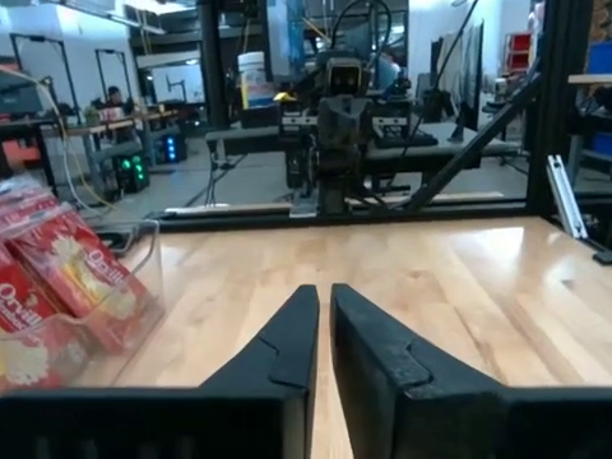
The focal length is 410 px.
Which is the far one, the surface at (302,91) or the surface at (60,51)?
the surface at (60,51)
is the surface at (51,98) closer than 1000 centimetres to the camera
yes
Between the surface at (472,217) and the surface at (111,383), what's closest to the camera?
the surface at (111,383)
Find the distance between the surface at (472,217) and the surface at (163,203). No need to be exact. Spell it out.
four hundred four centimetres
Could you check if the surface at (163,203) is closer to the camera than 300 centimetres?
no
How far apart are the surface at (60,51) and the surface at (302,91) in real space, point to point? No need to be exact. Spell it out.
five hundred thirty-seven centimetres
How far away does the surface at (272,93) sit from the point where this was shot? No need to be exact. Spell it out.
one hundred thirteen centimetres
